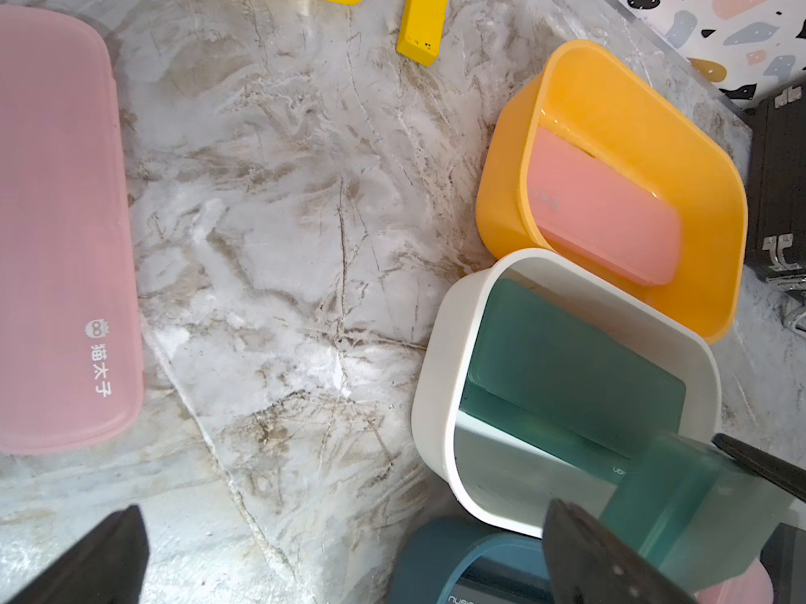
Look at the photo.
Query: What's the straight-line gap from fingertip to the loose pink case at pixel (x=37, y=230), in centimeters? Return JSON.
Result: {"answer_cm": 21.4}
